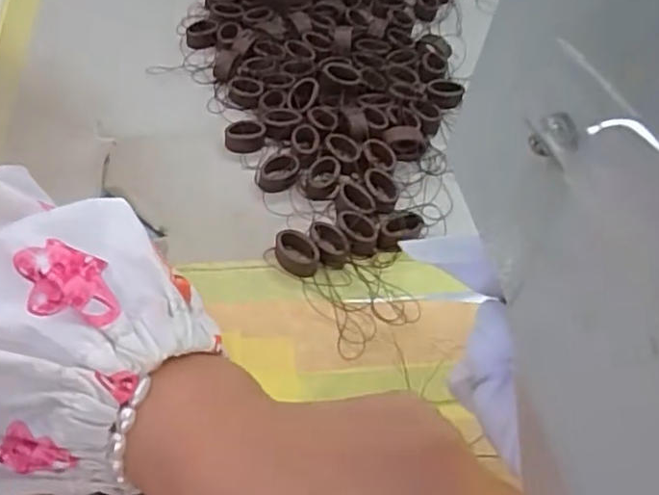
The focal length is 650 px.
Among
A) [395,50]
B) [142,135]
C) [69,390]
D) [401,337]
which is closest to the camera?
[69,390]

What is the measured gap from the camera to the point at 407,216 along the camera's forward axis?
0.30 meters

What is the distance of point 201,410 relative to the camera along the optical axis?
0.638 ft

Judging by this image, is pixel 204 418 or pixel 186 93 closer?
pixel 204 418

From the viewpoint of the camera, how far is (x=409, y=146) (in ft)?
1.08

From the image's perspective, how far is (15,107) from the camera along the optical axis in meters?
0.34

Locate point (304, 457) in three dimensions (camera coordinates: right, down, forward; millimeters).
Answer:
(-8, 58, 184)

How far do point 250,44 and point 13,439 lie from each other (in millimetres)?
258

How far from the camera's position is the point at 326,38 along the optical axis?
1.250 feet

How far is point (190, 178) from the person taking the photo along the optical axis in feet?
1.02

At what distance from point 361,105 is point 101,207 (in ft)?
0.56

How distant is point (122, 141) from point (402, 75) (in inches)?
6.26

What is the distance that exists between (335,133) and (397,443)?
17.8 centimetres

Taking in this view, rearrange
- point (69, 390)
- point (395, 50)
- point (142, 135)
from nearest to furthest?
point (69, 390), point (142, 135), point (395, 50)

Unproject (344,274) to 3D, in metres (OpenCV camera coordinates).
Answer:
(0.006, 0.012, 0.283)

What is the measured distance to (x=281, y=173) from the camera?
0.31 meters

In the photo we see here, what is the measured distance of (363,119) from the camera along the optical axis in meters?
0.34

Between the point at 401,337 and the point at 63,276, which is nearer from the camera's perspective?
the point at 63,276

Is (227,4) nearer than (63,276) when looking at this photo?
No

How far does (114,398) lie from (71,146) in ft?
0.59

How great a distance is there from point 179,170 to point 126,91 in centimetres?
7.3

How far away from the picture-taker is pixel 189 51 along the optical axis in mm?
375

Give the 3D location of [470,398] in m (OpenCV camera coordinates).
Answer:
(0.036, 0.039, 0.179)
